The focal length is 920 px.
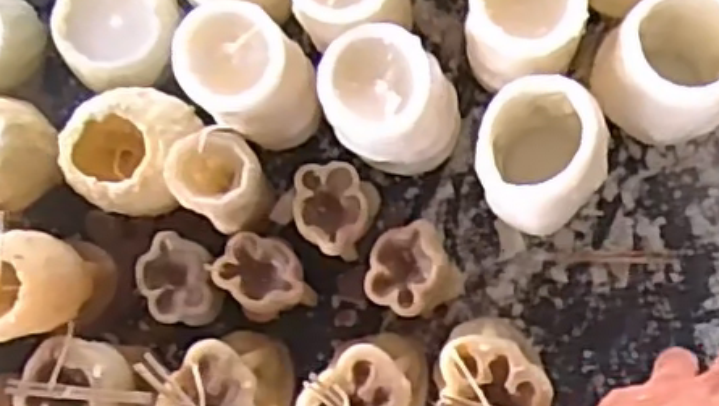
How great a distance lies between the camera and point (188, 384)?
503mm

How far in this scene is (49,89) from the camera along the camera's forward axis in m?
0.622

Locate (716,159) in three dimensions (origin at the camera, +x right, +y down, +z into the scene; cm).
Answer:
(21.6, -2.6, 54.7)

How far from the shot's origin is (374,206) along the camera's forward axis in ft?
1.782

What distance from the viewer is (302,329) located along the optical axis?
58.1 cm

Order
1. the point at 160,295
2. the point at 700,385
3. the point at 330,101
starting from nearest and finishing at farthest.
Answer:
the point at 700,385 < the point at 330,101 < the point at 160,295

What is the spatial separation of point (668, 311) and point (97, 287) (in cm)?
35.3

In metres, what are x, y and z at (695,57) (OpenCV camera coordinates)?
(0.196, -0.085, 0.532)

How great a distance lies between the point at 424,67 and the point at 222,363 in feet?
0.635

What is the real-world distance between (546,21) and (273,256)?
19.8 centimetres

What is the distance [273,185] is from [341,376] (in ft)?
0.488

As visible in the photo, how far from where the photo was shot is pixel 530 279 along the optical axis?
0.554m

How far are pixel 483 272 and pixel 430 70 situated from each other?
0.469 feet

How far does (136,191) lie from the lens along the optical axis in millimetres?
528

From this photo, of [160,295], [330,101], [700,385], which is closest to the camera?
[700,385]

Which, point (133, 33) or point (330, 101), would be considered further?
point (133, 33)

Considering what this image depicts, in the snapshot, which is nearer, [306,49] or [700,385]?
[700,385]

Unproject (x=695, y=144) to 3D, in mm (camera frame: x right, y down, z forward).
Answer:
(205, -35, 554)

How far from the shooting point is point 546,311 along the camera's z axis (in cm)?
55.1

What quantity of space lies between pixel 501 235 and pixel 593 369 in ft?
0.319

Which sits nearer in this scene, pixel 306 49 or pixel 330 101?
pixel 330 101

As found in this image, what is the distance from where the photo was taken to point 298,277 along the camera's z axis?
1.725 feet

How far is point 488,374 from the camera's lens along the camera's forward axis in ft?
1.572
